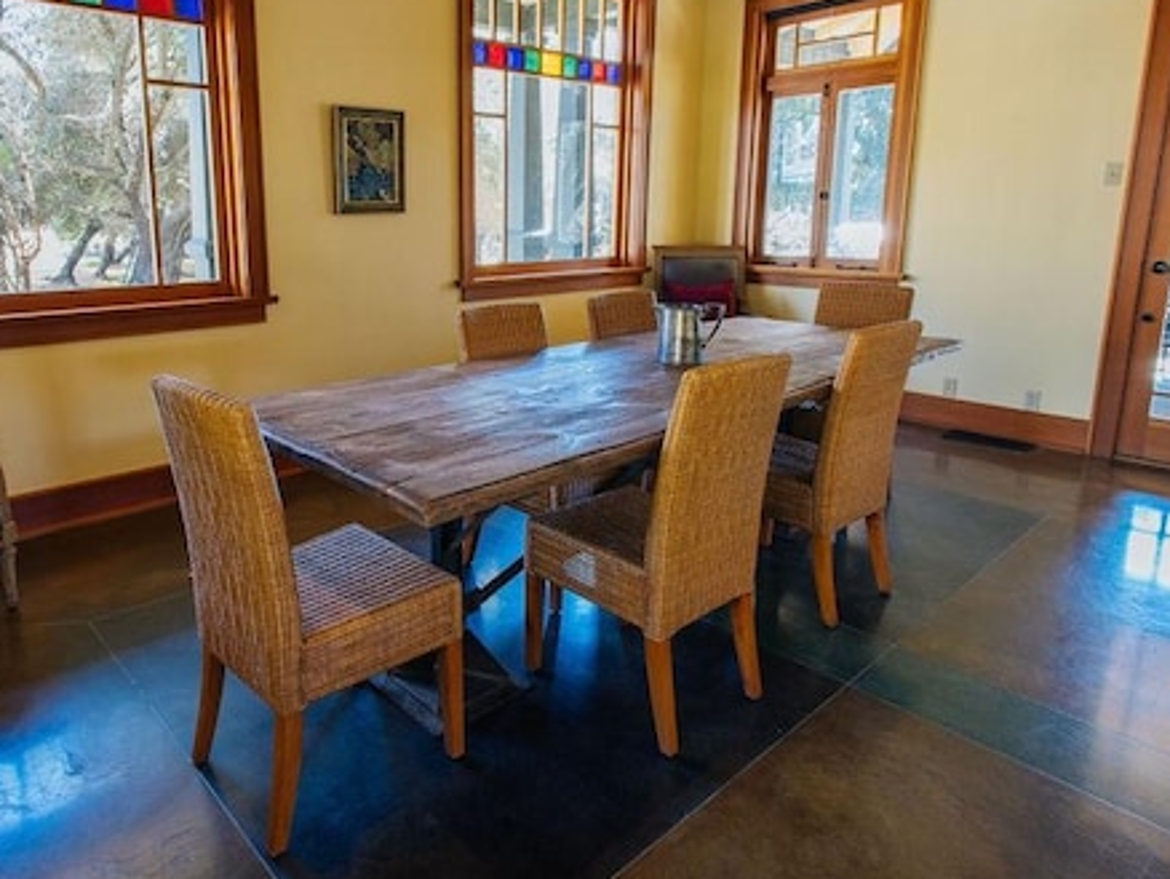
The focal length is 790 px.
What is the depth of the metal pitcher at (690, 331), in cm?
279.7
